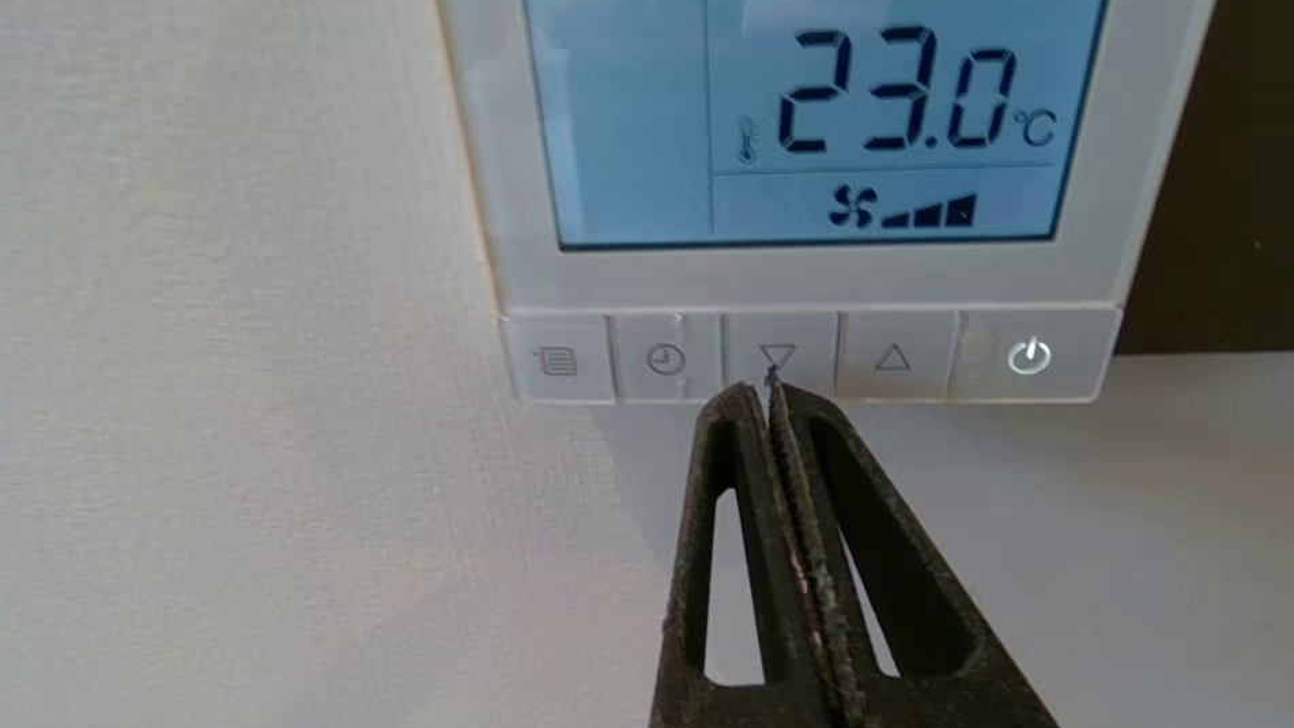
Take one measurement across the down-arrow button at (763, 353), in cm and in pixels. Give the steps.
Actual size ≈ 1.6 cm
Edges: (724, 353), (836, 353)
Size in pixels = 836 - 724 = 112 px
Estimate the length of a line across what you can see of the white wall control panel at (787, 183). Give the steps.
Actual size ≈ 8.5 cm
Edges: (475, 183), (1159, 183)
Size in pixels = 1159 - 475 = 684 px
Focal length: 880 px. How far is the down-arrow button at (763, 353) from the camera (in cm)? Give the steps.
Depth = focal length * actual size / size in pixels = 880 * 1.6 / 112 = 12.6 cm
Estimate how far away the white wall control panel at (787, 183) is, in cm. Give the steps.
Depth = focal length * actual size / size in pixels = 880 * 8.5 / 684 = 10.9 cm
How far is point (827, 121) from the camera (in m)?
0.106
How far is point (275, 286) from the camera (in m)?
0.146
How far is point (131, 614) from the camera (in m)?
0.195
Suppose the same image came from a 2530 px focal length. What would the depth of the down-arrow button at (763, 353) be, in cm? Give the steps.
Depth = focal length * actual size / size in pixels = 2530 * 1.6 / 112 = 36.1 cm
